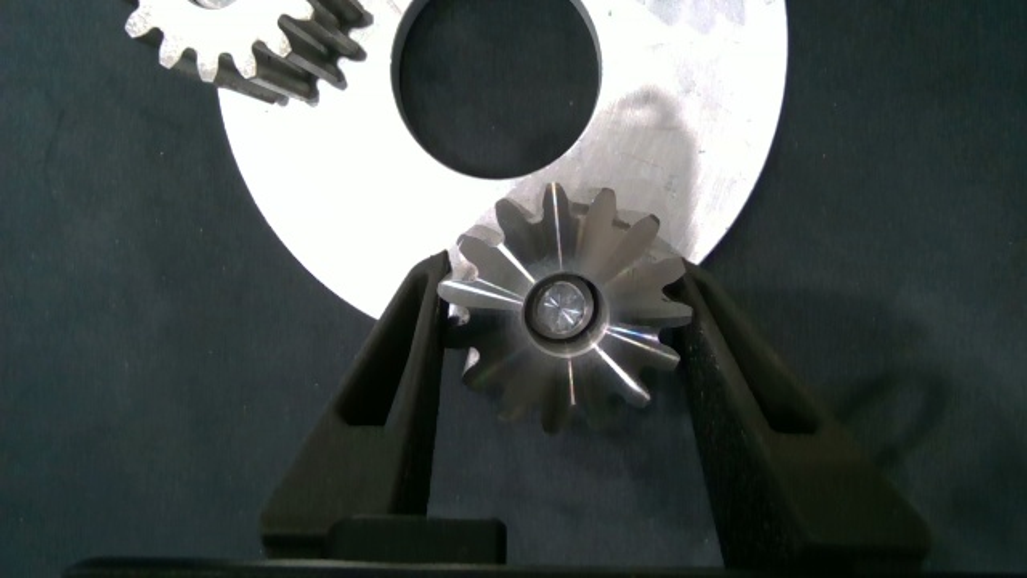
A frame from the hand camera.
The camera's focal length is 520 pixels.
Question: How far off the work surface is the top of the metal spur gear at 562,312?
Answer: 4.5cm.

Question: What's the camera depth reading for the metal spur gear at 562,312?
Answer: 10.2cm.

